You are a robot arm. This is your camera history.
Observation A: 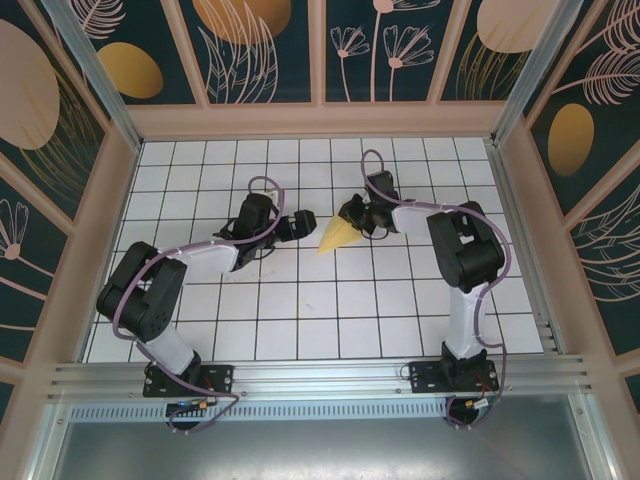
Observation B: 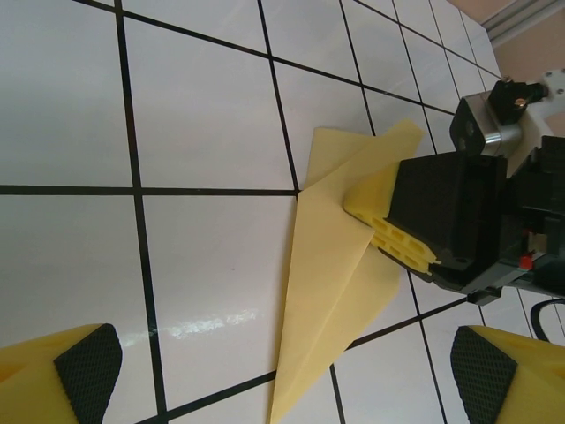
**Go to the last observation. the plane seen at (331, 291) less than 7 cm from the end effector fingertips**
No

